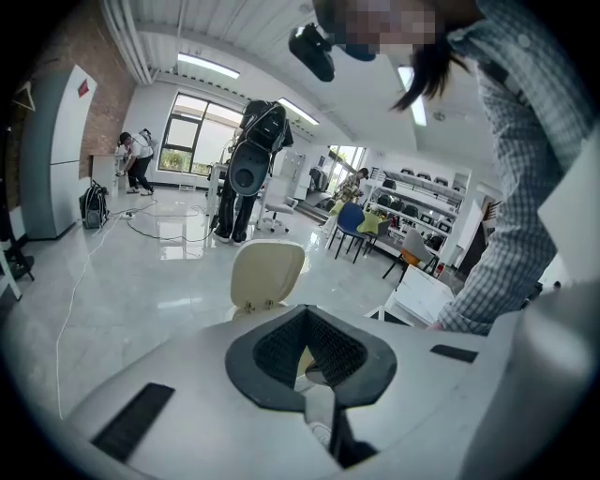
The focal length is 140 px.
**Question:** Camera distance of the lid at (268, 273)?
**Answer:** The depth of the lid at (268, 273) is 0.4 metres.

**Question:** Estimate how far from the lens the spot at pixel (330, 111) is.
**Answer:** From the viewpoint of this photo, the spot at pixel (330, 111) is 2.7 metres away.

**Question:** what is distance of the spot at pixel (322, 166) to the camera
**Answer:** From the viewpoint of this photo, the spot at pixel (322, 166) is 5.0 metres away.

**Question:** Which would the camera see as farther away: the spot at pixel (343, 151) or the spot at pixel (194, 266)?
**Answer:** When the spot at pixel (343, 151) and the spot at pixel (194, 266) are compared by camera distance, the farther is the spot at pixel (343, 151).

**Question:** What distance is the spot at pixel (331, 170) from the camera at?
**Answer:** The distance between the lens and the spot at pixel (331, 170) is 5.0 metres.

